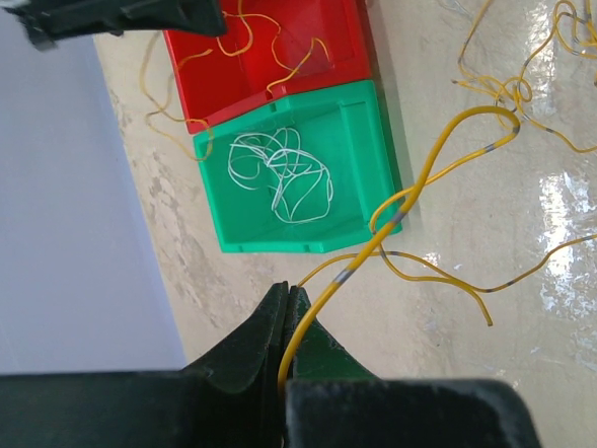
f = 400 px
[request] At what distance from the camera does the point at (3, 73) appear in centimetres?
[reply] 60.8
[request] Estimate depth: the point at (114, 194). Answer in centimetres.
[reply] 70.5
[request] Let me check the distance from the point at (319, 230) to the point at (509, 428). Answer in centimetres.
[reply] 31.6
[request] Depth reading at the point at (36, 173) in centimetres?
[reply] 63.2
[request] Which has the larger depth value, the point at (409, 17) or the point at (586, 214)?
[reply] point at (409, 17)
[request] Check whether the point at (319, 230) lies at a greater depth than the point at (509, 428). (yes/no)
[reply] Yes
